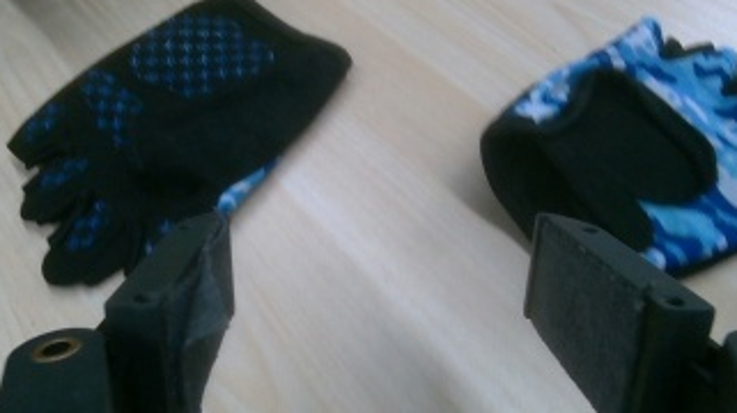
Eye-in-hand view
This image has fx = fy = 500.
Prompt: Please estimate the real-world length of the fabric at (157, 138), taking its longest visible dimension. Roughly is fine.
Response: 125mm

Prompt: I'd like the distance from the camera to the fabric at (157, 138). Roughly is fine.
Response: 170mm

